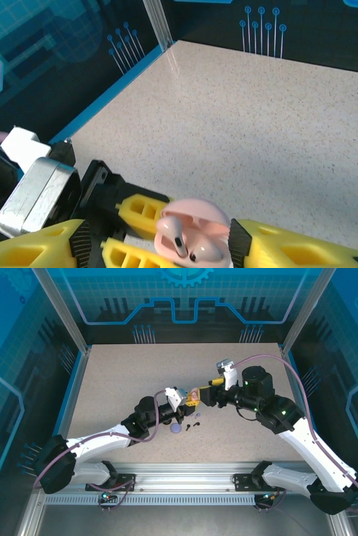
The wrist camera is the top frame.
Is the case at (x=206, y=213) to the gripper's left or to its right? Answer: right
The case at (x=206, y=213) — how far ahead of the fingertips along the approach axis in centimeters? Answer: 4.8 centimetres
